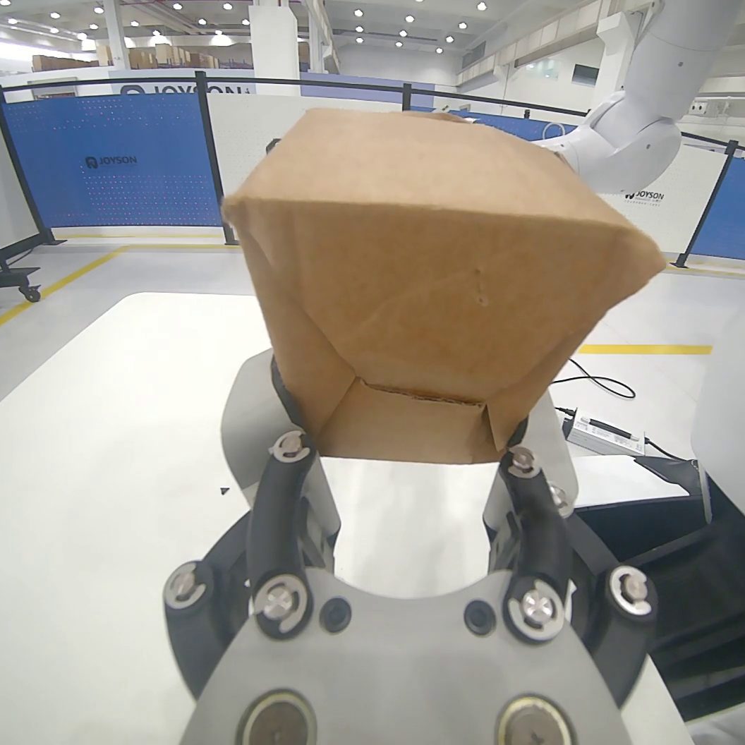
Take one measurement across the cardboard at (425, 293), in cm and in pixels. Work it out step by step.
Physical span ≈ 8.3 cm
Opposite edges: (267, 156), (542, 394)
Apparent span = √((542 - 267)² + (394 - 156)²) = 364 px
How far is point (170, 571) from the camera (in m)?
0.235
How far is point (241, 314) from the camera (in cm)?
55.9
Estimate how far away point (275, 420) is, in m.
0.095
